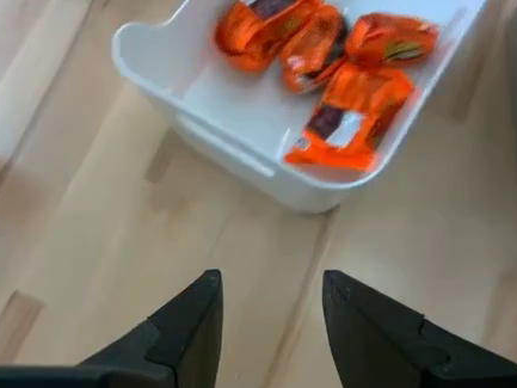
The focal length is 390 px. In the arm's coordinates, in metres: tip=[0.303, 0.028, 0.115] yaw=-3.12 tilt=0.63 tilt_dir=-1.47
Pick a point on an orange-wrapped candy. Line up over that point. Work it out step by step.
Orange-wrapped candy: at (393, 41)
Going straight down, the gripper lands at: (268, 308)
Gap right in the picture ≈ 0.076 m
Gap up in the picture ≈ 0.152 m
Picture right, in the arm's axes = (cos(yaw), sin(yaw)) = (cos(-3.12), sin(-3.12)) = (-1.000, -0.022)
Picture up, in the arm's axes = (-sin(yaw), cos(yaw)) = (0.022, -1.000)
Move = gap right × picture right + gap up × picture up = 0.076 × (-1.000, -0.022) + 0.152 × (0.022, -1.000) = (-0.073, -0.154) m
Target = tip + move = (0.303, 0.028) + (-0.073, -0.154) = (0.230, -0.126) m
Distance to move = √((-0.073)² + (-0.154)²) = 0.170 m
Already lined up (within 0.02 m)? 0.170 ≥ 0.02, so no
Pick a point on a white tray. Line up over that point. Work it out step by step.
White tray: at (239, 118)
Going straight down, the gripper lands at: (268, 308)
Gap right in the picture ≈ -0.016 m
Gap up in the picture ≈ 0.118 m
Picture right, in the arm's axes = (cos(yaw), sin(yaw)) = (cos(-3.12), sin(-3.12)) = (-1.000, -0.022)
Picture up, in the arm's axes = (-sin(yaw), cos(yaw)) = (0.022, -1.000)
Move = gap right × picture right + gap up × picture up = -0.016 × (-1.000, -0.022) + 0.118 × (0.022, -1.000) = (0.019, -0.118) m
Target = tip + move = (0.303, 0.028) + (0.019, -0.118) = (0.322, -0.090) m
Distance to move = √(0.019² + (-0.118)²) = 0.120 m
Already lined up (within 0.02 m)? 0.120 ≥ 0.02, so no
